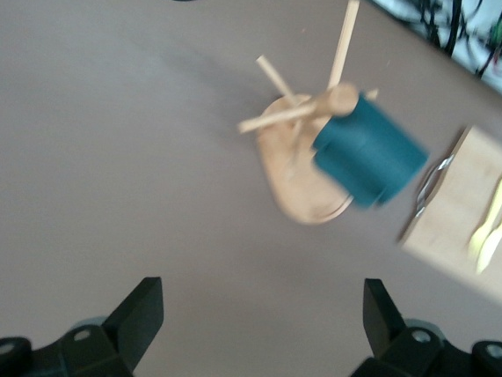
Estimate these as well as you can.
Judging by depth from the camera, is the wooden rack @ (x=298, y=166) closer or farther than the teal cup @ (x=369, y=152)?
A. farther B. closer

A

keeping the gripper still, which horizontal direction in the frame should the wooden rack @ (x=298, y=166) go to line up with it?
A. left B. right

A

In image coordinates, is the end effector's position right of the teal cup @ (x=369, y=152)?
A. No B. Yes

A

